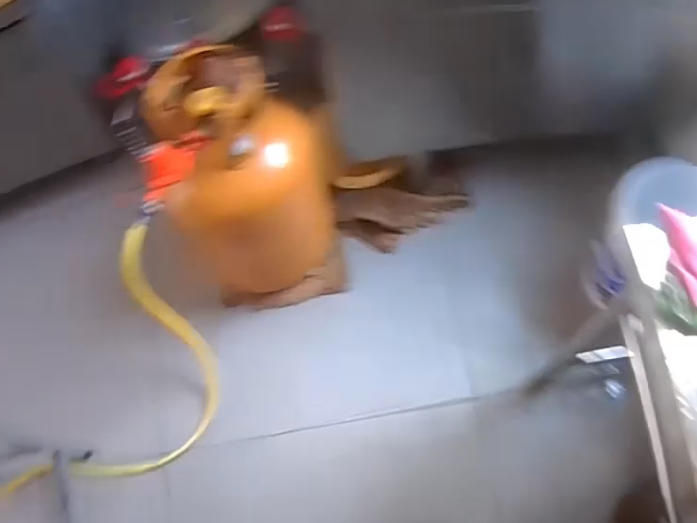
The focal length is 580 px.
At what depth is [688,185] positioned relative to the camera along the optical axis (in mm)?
1079

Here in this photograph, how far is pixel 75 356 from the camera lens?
1339 mm

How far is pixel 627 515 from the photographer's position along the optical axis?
1105 mm

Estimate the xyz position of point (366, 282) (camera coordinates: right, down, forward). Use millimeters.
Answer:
(43, 51, 1423)

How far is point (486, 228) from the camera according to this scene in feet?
4.94

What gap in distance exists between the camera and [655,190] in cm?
109.0

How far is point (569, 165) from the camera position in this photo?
1.74 meters

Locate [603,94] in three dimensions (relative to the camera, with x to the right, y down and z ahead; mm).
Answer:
(735, -536, 1578)

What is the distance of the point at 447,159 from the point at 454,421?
670mm

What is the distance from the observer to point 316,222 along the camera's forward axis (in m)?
1.31

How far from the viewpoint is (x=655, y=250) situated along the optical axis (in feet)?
1.99

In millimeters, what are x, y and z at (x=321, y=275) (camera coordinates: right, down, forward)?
(-64, 33, 1374)

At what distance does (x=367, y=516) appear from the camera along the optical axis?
1.21 m
